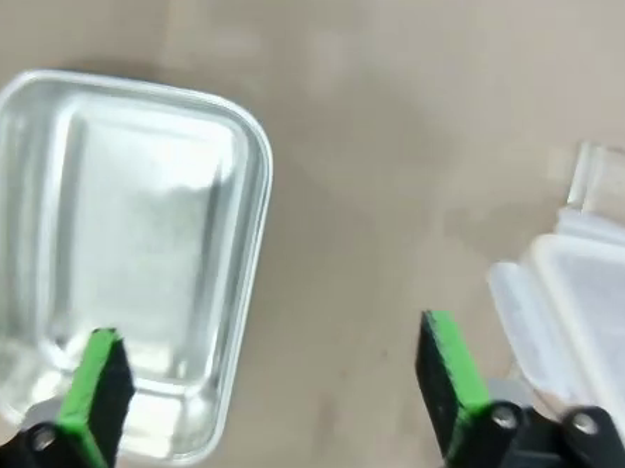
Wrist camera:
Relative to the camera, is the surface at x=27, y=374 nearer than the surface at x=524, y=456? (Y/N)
N
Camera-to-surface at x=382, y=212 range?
Estimated at 10.6 inches.
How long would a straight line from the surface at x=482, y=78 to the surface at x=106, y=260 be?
roughly 8.9 inches
